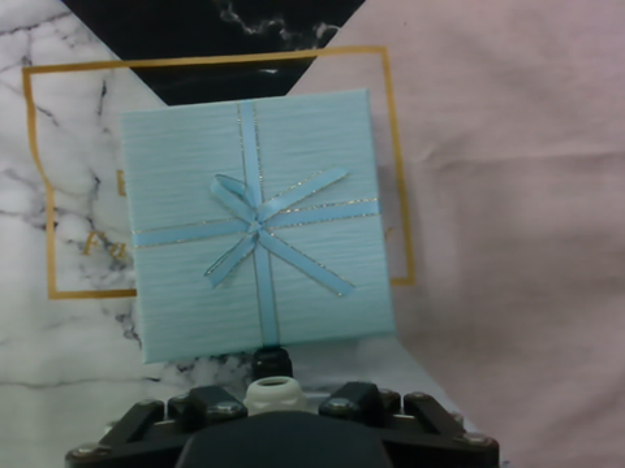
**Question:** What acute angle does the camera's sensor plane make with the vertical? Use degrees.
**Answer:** 84 deg.

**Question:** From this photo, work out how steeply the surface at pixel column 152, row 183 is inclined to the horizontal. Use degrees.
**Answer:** 3 deg.

